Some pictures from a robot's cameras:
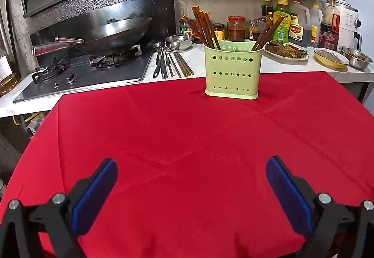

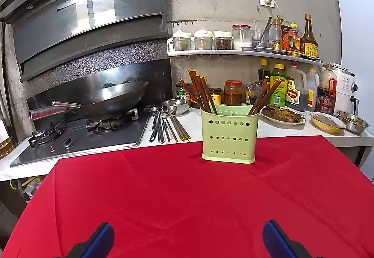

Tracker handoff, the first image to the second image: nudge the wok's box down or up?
down
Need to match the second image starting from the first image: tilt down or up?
up
